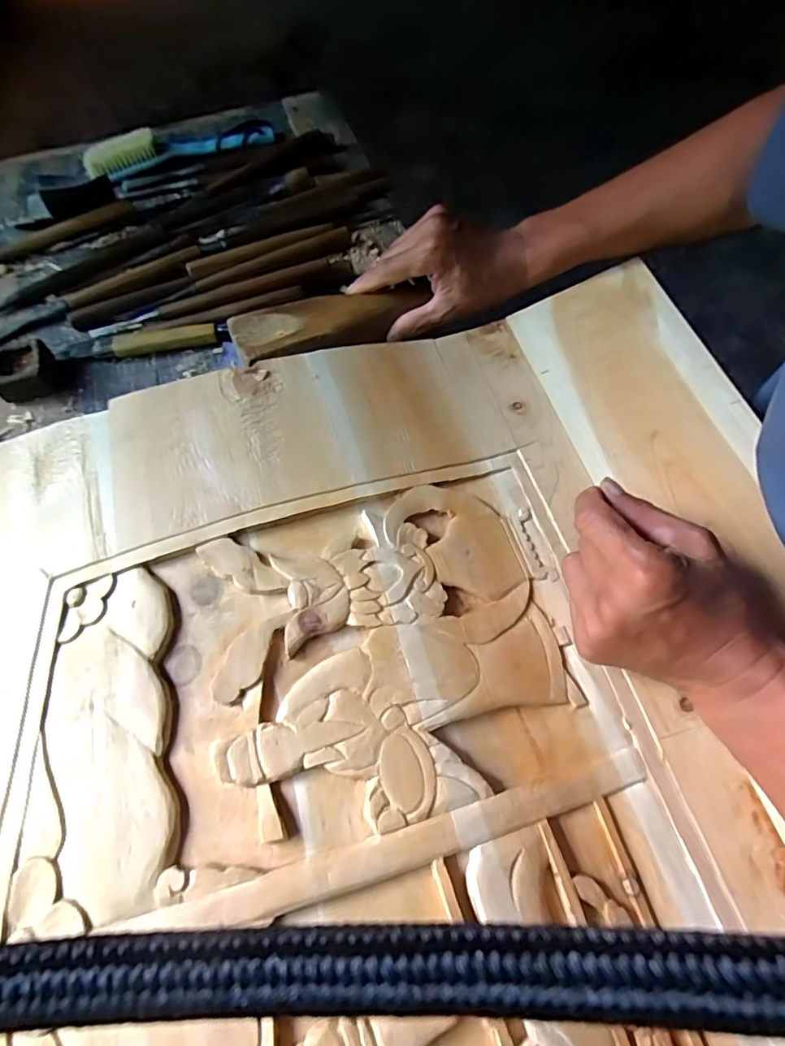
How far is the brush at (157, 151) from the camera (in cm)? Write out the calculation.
Edge pixels: (83, 166), (268, 120)
Physical span parallel to the image plane ≈ 22.8 cm
Apparent span = sqrt((268 - 83)^2 + (166 - 120)^2) = 191 px
Focal length ≈ 520 px
Distance from the camera = focal length * physical span / apparent span = 520 * 22.8 / 191 = 62.1 cm
